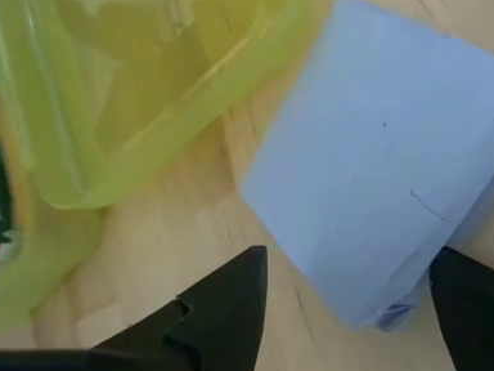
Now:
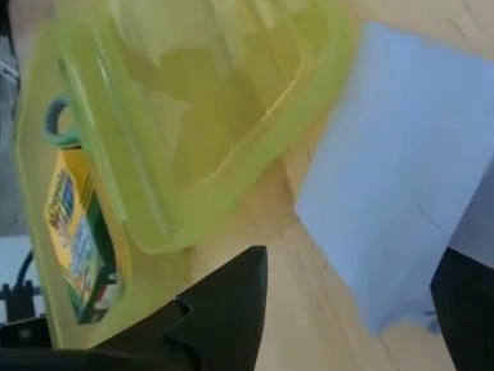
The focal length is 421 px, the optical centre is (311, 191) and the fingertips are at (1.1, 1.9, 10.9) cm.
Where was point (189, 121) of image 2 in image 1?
[122, 78]
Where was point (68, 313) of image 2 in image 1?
out of view
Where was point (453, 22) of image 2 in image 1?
out of view
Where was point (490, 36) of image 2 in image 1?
[458, 17]
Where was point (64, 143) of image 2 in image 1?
out of view
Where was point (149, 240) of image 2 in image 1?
[58, 195]
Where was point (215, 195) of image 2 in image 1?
[142, 153]
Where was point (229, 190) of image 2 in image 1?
[158, 149]
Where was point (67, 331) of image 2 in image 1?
out of view
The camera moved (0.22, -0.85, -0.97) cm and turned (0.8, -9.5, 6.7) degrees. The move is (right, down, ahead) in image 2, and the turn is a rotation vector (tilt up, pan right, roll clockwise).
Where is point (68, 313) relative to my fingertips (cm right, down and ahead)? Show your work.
Match in image 1: out of view, so can't triangulate
Estimated depth ≈ 28.0 cm
Right of the camera ≈ -16.3 cm
Down from the camera ≈ 8.2 cm
From the fingertips = (right, down, depth) − fingertips = (-16.3, 8.2, 28.0) − (1.1, 1.9, 10.9) = (-17.4, 6.3, 17.1) cm
Between the fingers? no
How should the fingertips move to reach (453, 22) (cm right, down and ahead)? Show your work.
Match in image 1: out of view, so can't triangulate
Estimated depth ≈ 13.1 cm
Right of the camera = (x − centre x) × depth / focal length = (453 − 311) × 13.1 / 421 = 4.4 cm
Down from the camera = (y − centre y) × depth / focal length = (22 − 191) × 13.1 / 421 = -5.3 cm
From the fingertips = (right, down, depth) − fingertips = (4.4, -5.3, 13.1) − (1.1, 1.9, 10.9) = (3.3, -7.2, 2.2) cm
Between the fingers? no
